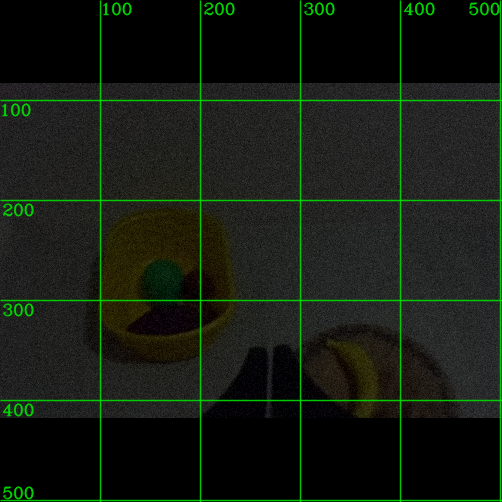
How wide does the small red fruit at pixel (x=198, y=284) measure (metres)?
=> approx. 0.050 metres
